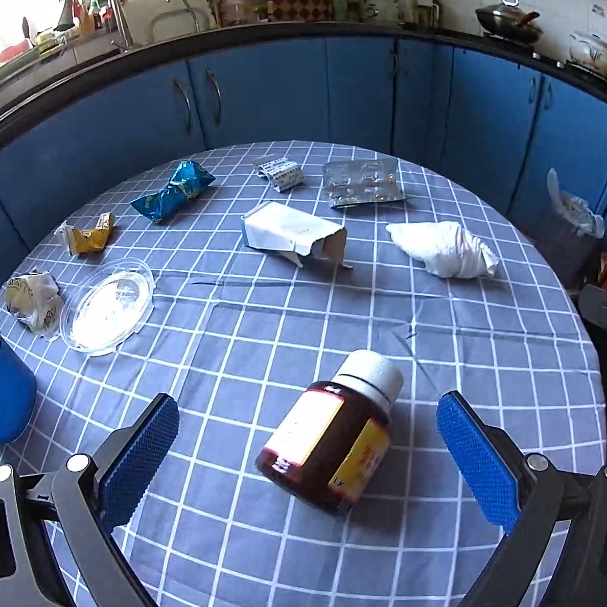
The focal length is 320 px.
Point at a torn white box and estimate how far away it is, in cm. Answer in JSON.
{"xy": [293, 234], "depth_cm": 19.1}
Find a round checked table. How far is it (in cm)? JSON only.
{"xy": [257, 321], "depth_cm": 19.4}
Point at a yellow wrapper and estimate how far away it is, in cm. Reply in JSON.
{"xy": [91, 235], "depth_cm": 25.2}
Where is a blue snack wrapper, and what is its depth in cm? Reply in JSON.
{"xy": [173, 190], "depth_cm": 26.5}
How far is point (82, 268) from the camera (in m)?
0.245
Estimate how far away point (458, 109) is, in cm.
100.1
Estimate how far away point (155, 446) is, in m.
0.087
